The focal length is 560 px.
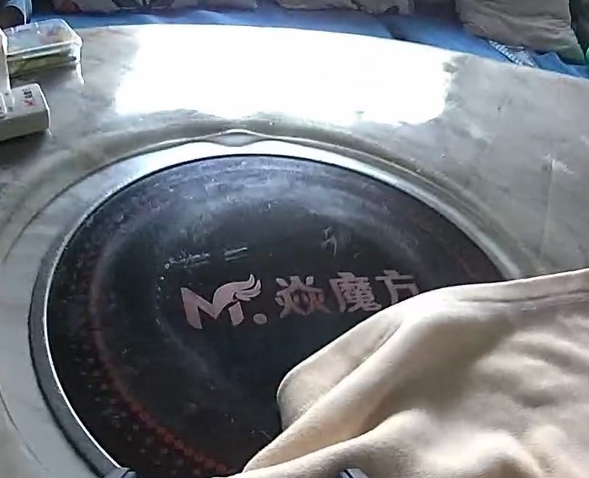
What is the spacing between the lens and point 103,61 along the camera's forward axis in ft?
1.323

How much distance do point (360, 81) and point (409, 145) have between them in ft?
0.332

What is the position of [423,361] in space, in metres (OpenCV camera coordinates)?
(0.052, 0.047, 0.213)

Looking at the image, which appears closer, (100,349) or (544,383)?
(100,349)

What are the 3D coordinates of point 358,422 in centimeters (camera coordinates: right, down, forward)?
(2.3, 6.3, 18.4)

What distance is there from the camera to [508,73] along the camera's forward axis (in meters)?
0.577

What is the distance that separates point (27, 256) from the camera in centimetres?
23.4

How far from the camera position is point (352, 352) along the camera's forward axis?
0.713ft

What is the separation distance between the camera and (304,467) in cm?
15.7

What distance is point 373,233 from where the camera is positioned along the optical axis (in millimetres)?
296

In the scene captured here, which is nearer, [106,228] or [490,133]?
[106,228]

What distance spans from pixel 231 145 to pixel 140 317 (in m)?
0.146

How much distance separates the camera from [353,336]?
8.98 inches

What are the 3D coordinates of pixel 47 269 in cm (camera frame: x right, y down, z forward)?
(-11.0, 1.1, 23.1)

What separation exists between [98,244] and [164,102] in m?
0.148

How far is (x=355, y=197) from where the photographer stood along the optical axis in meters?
0.318

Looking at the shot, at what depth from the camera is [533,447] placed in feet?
0.659

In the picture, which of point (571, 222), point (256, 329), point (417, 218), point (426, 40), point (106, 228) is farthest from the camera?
point (426, 40)

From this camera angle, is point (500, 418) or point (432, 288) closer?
point (500, 418)

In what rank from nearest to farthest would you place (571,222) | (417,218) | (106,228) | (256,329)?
(256,329) < (106,228) < (417,218) < (571,222)

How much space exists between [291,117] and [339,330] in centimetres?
18.4

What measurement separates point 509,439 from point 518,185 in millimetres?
222

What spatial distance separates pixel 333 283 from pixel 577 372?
12.9 cm
